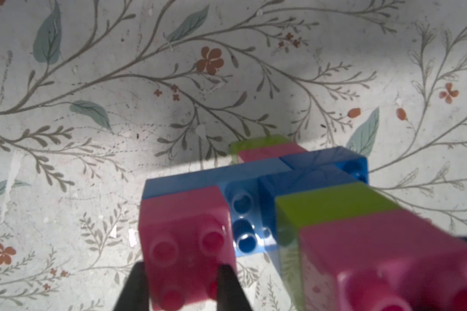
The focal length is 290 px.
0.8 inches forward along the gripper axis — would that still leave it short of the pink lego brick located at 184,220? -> Nope
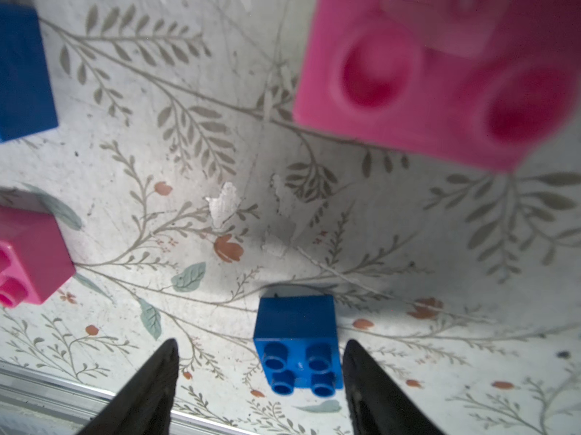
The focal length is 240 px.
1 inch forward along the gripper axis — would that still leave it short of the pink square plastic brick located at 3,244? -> Nope
